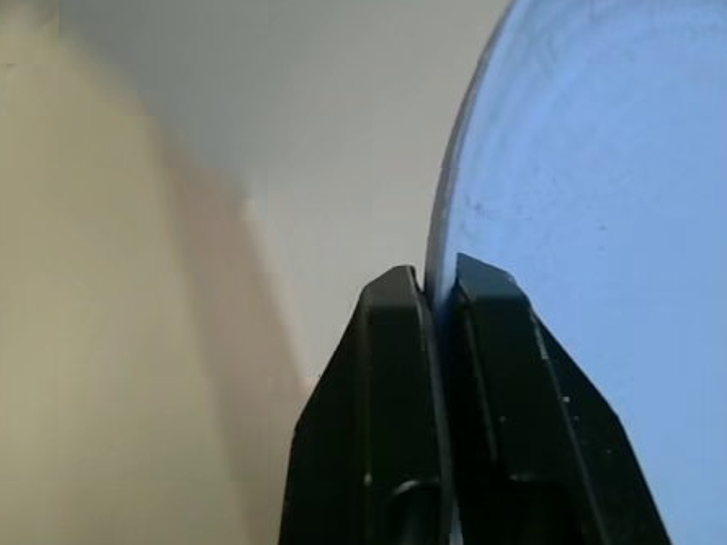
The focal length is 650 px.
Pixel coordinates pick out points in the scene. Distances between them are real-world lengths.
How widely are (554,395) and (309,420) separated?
26 mm

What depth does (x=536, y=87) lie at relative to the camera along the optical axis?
11.8cm

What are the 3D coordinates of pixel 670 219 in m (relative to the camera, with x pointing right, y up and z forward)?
(0.064, 0.011, 0.134)

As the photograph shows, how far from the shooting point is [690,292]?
135mm

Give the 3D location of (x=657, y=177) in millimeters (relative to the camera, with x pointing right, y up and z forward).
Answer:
(61, 20, 133)

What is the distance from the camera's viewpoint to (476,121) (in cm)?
8.9

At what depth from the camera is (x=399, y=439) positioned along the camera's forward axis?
63mm

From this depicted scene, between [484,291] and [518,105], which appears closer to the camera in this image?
[484,291]

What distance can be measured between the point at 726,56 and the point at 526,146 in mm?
61

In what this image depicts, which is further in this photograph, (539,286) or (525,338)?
(539,286)

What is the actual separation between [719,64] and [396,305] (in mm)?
110

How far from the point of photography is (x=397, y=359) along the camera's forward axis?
0.071 m

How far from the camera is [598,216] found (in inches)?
4.94

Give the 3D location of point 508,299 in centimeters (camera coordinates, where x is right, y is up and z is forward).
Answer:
(1.8, -0.3, 7.8)

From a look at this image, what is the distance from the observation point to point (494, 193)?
4.45 inches

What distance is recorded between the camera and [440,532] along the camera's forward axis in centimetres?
6.2

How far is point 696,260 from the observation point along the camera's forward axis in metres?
0.136

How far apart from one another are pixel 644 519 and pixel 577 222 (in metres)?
0.072

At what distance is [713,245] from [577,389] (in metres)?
0.088

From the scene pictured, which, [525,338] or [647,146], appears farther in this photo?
[647,146]
